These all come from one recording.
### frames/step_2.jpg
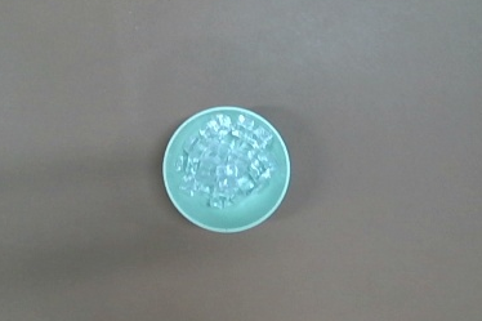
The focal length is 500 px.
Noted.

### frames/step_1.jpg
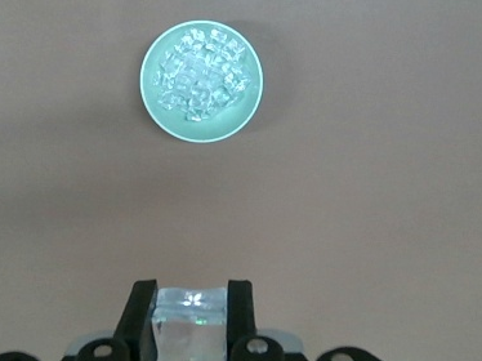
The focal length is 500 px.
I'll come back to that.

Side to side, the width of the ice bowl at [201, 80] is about 5.4 inches.
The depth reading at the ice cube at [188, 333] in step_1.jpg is 5.9 inches.
